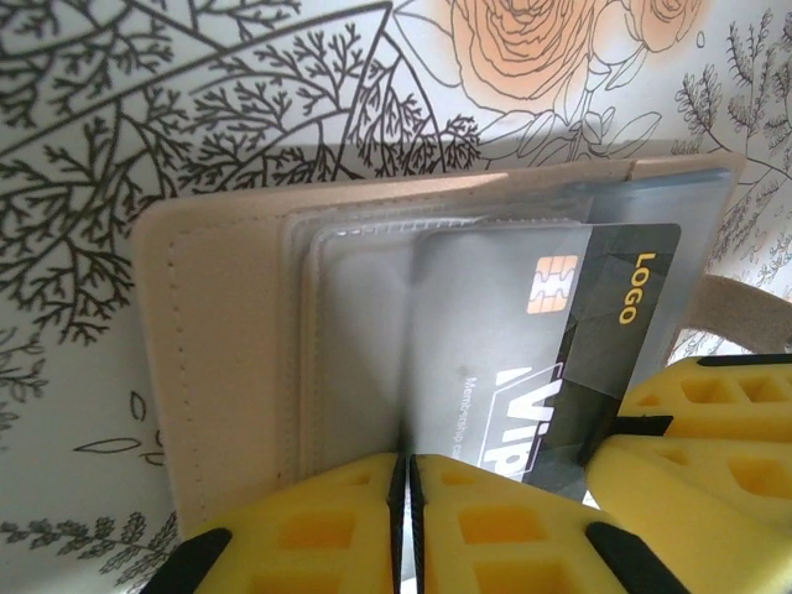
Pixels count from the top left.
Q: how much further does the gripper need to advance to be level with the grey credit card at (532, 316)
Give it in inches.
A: Around 0.3in
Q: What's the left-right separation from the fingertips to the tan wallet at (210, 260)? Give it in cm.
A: 2.6cm to the left
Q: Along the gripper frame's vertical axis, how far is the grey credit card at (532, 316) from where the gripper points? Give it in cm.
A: 3.1cm up
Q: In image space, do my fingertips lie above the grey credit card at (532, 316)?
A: No
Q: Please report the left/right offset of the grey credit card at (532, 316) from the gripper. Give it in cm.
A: 2.2cm to the right
